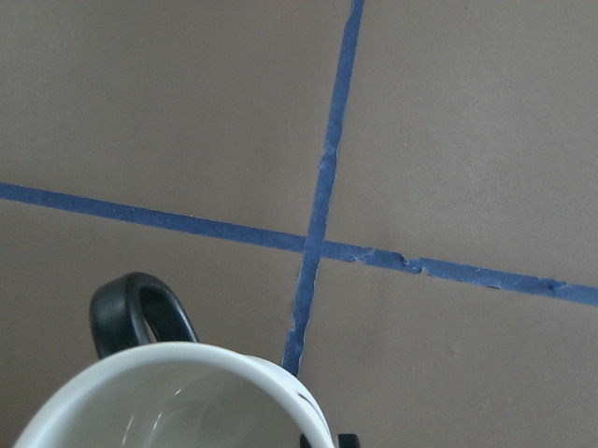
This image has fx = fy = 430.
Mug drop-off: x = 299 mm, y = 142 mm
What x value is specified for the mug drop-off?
299 mm

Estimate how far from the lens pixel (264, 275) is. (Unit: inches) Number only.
9.3

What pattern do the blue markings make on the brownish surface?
Crossing lines

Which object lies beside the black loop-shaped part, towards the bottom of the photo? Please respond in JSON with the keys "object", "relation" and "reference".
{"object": "white rounded object", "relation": "next to", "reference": "black loop-shaped part"}

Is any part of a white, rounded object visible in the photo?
Yes, it is.

